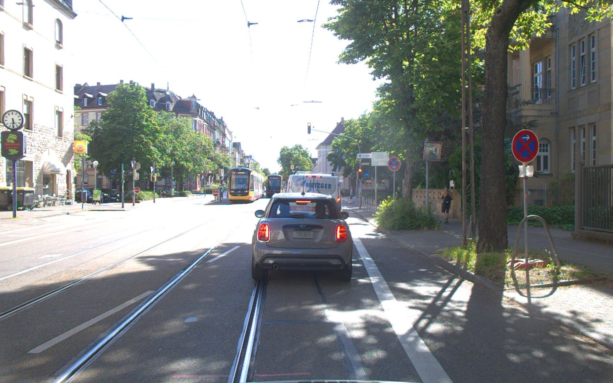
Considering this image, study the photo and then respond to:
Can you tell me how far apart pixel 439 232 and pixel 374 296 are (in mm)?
11298

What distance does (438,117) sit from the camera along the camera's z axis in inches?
992

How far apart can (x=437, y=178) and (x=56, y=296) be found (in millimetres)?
27212

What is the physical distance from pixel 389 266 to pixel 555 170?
66.3ft

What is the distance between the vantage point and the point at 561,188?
24.1 metres

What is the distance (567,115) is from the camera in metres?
26.3

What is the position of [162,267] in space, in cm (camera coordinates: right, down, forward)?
(-290, 147, 998)

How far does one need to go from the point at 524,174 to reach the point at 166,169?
2333 inches

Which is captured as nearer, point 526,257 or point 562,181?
point 526,257

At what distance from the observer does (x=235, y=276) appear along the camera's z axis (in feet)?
29.5

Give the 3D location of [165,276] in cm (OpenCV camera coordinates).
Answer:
(-252, 146, 892)

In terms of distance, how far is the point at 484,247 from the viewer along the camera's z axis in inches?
439

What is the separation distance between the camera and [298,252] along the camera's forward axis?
8.15m

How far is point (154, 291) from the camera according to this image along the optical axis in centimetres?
770

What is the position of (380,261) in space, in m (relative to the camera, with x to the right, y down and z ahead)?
(1.51, 1.54, 11.40)

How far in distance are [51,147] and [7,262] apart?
31318mm

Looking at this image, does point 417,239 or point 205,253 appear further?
point 417,239

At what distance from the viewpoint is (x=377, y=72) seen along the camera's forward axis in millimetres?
18743

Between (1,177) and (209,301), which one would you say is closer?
(209,301)

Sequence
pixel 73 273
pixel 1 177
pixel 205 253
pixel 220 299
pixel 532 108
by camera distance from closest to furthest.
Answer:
pixel 220 299, pixel 73 273, pixel 205 253, pixel 532 108, pixel 1 177

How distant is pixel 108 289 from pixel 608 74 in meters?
23.2

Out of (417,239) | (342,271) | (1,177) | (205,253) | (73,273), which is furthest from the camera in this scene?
(1,177)

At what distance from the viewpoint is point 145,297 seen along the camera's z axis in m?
7.24
